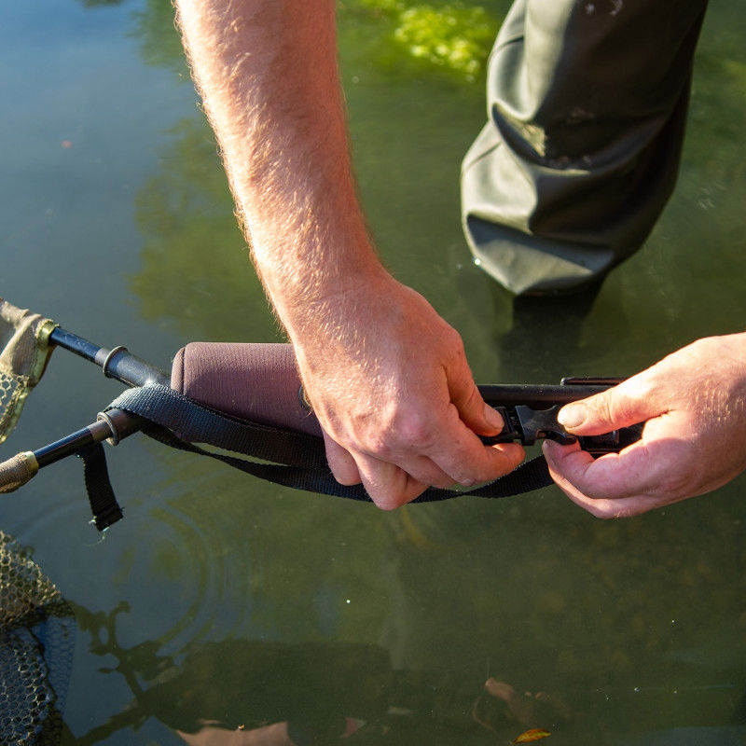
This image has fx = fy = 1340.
Relative to the camera, the webbing strap at pixel (x=279, y=448) sits at a depth of 81.5 cm.
The estimated depth of the brown padded sleeve from the camera is 80.7 cm.
The surface at (x=393, y=320) appears at a camera distance of 71.5 cm.
Going straight from the brown padded sleeve at pixel (x=245, y=381) to the webbing strap at pixel (x=279, y=448) covers 4.6 cm.
The surface at (x=639, y=618) has a depth from the camera of 91.1 cm.
The surface at (x=33, y=529) appears at a camera distance of 94.2 cm.
